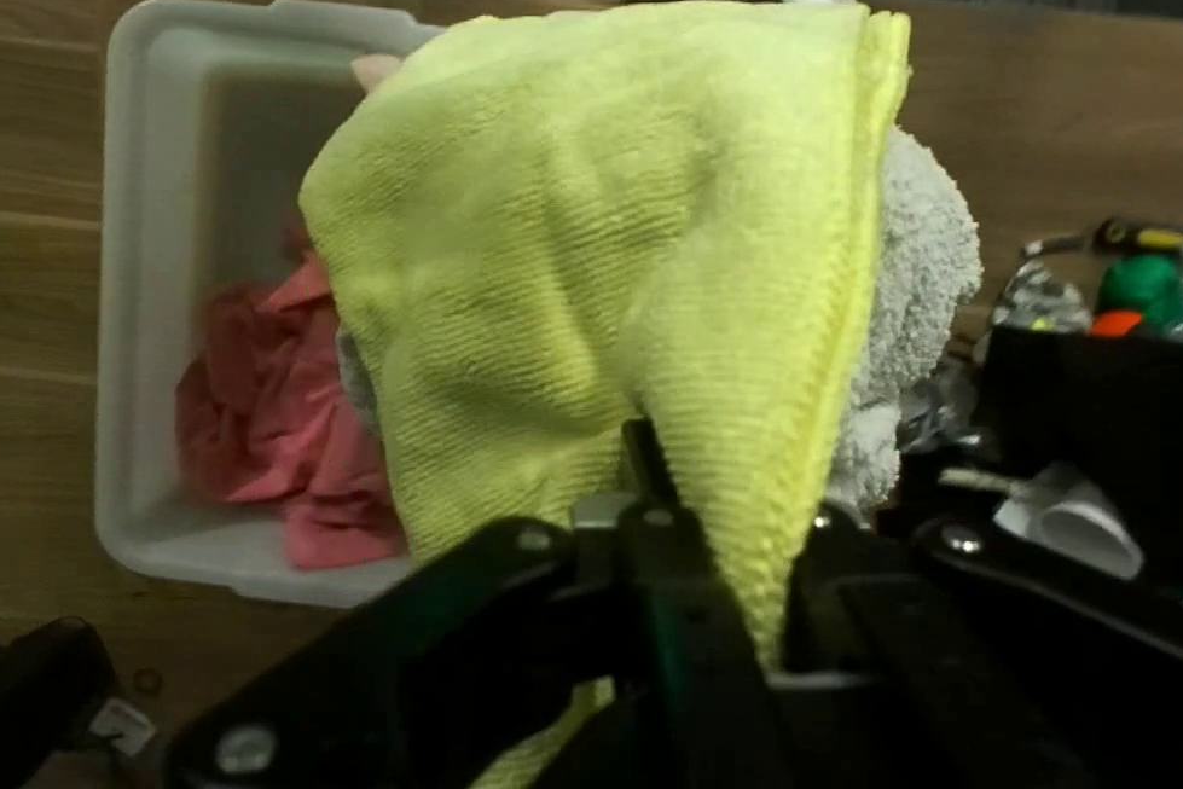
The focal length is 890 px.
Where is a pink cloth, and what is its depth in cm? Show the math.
Pixel: (277, 446)
Opposite edges: (227, 290), (315, 568)
Apparent size = sqrt((315 - 227)^2 + (568 - 290)^2) = 292 px
True size: about 20.0 cm
Distance = focal length * true size / apparent size = 890 * 20.0 / 292 = 61.0 cm
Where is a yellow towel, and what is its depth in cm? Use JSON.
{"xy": [595, 201], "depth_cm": 15.2}
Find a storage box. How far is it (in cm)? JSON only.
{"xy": [228, 86], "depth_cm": 59.1}
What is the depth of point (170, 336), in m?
0.598
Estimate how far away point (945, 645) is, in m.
0.092
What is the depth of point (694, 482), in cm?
12.9
